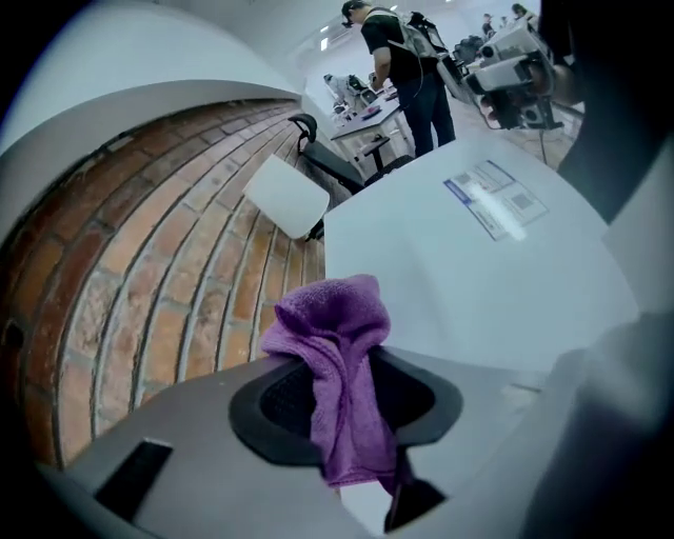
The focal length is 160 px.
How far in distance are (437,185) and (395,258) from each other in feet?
0.333

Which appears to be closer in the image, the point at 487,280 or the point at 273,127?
the point at 487,280

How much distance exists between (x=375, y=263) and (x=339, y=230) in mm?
87

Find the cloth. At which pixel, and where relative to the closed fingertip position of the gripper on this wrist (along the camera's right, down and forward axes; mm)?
(342, 358), offset (-6, -2, -26)

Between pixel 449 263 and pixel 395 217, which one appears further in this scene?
pixel 395 217

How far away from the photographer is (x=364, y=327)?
0.298 feet

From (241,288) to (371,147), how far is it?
1393 mm

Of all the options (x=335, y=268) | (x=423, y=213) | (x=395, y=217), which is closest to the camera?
(x=423, y=213)

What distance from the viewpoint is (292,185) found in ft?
1.081

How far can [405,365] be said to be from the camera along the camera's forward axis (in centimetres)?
6.7

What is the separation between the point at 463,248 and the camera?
11.3 centimetres

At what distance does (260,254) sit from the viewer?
365mm

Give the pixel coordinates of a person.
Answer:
[405, 59]

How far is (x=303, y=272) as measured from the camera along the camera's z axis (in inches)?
18.58

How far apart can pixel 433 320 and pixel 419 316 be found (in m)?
0.011

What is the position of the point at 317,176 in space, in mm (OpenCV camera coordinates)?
(-140, -587, 934)

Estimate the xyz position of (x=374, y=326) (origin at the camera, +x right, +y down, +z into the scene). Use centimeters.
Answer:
(2.1, 3.6, 9.1)

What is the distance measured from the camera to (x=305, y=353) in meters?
0.076

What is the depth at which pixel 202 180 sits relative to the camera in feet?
0.927
